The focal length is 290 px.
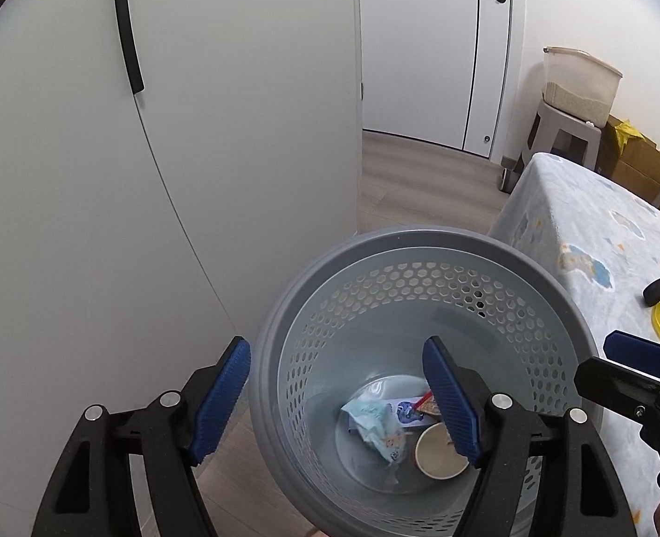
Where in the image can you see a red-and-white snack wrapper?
(426, 400)

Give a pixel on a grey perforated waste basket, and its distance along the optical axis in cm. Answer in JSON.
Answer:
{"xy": [409, 241], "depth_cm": 25.4}

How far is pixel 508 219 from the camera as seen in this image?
0.488 m

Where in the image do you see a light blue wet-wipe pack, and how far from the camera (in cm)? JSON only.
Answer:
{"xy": [374, 425], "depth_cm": 31.7}

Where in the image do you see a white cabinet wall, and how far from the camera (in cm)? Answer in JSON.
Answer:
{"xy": [195, 143], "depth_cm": 28.9}

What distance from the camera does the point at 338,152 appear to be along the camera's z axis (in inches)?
24.03

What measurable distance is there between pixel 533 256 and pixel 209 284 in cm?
46.8

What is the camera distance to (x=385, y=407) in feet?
1.131

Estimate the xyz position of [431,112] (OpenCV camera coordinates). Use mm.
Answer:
(543, -850, 1323)

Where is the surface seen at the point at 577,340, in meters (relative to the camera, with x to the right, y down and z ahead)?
(0.199, 0.057, 0.161)

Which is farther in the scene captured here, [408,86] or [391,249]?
[408,86]

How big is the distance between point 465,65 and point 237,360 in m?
1.566

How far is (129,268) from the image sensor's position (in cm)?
26.5

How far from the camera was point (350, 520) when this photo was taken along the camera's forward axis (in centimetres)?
10.3

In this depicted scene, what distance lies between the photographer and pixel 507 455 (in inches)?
1.91

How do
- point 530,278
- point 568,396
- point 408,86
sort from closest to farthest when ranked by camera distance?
point 568,396 < point 530,278 < point 408,86

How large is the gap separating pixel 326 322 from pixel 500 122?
1.486 meters

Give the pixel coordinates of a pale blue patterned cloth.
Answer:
(615,236)

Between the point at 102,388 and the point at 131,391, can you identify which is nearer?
the point at 102,388

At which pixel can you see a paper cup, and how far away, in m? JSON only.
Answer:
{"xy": [440, 453], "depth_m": 0.265}

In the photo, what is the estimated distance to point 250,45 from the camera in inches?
11.18

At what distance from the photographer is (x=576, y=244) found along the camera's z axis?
0.819 feet

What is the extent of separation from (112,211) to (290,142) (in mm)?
313
